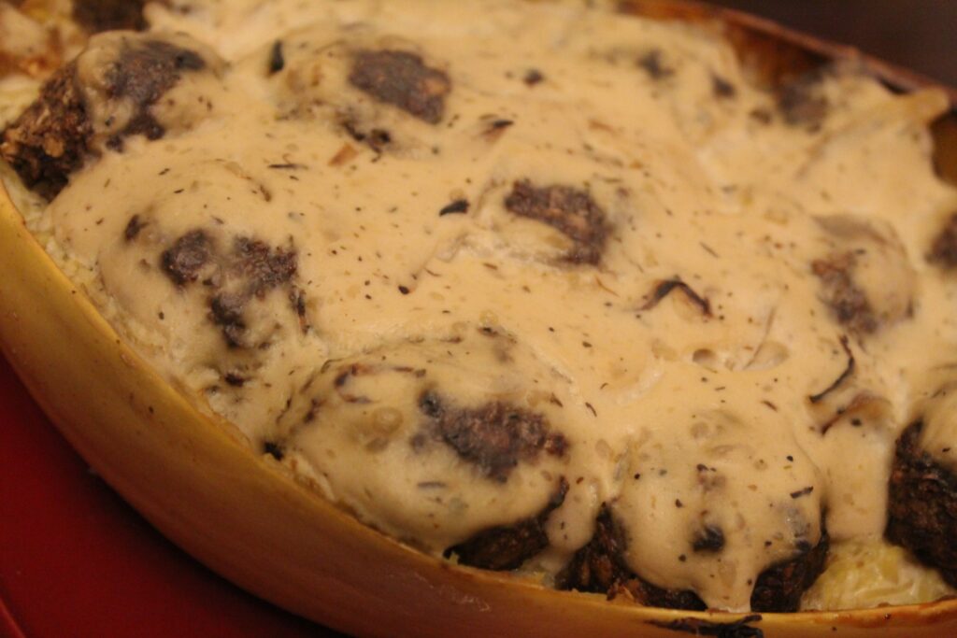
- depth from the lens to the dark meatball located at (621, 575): 30 cm.
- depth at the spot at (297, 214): 31 cm.
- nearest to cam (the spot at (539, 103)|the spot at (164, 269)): The spot at (164, 269).
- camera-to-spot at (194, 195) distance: 30 cm.
